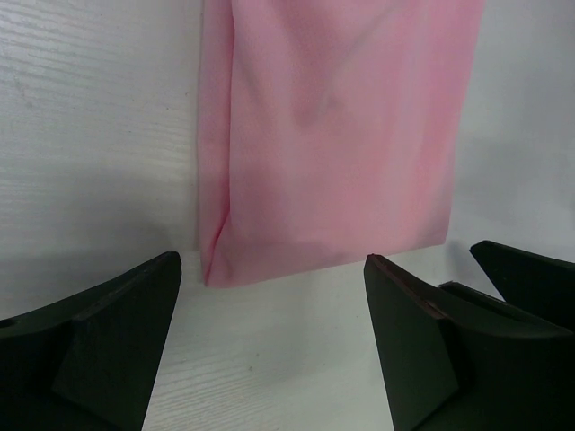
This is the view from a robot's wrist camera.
- distance pixel (541, 153) to pixel (287, 127) (centimetres): 29
- camera range to pixel (89, 285) (centimetres): 14
- camera range to pixel (287, 127) (centimetres): 15
- depth to pixel (200, 49) (centimetres): 14
- estimated depth of pixel (541, 153) (centimetres): 31
